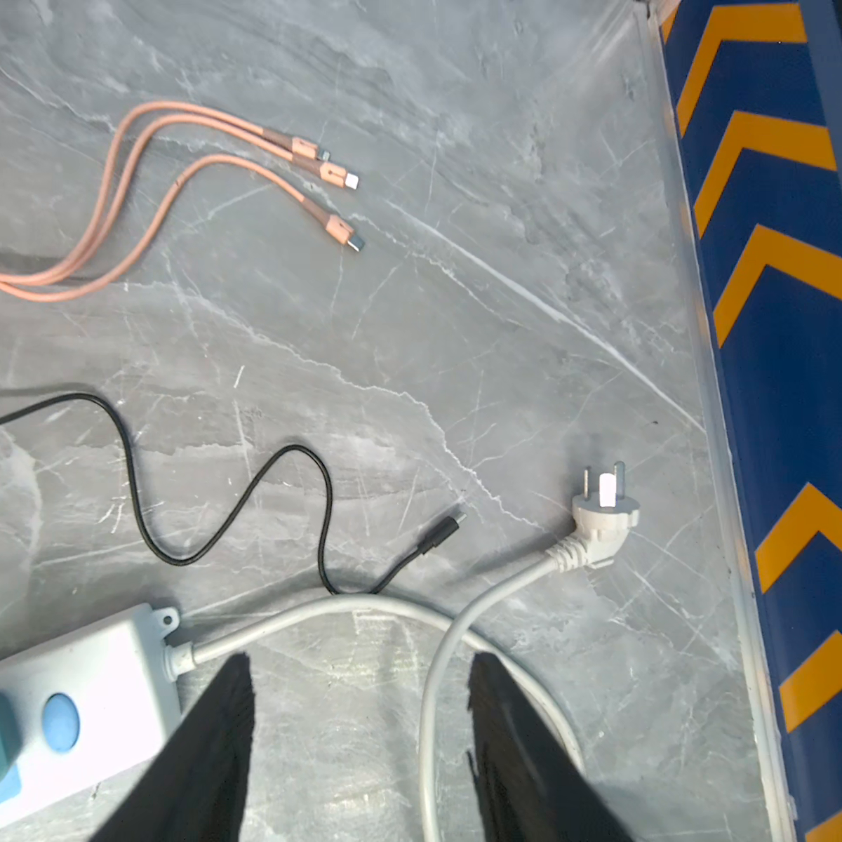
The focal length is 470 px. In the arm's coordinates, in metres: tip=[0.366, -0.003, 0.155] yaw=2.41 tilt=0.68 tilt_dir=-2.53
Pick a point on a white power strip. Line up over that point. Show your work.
White power strip: at (104, 664)
Where the gripper would land: (314, 579)
Error right in the picture ≈ -0.084 m
Error up in the picture ≈ -0.026 m
Picture right, in the arm's axes = (cos(yaw), sin(yaw)) = (cos(2.41), sin(2.41)) = (-0.744, 0.668)
Picture up, in the arm's axes = (-sin(yaw), cos(yaw)) = (-0.668, -0.744)
Move = error right × picture right + error up × picture up = -0.084 × (-0.744, 0.668) + (-0.026) × (-0.668, -0.744) = (0.080, -0.037) m
Target = tip + move = (0.366, -0.003) + (0.080, -0.037) = (0.446, -0.040) m
Length of the move = √(0.080² + (-0.037)²) = 0.088 m
Lined up already (within 0.02 m)? 0.088 ≥ 0.02, so no
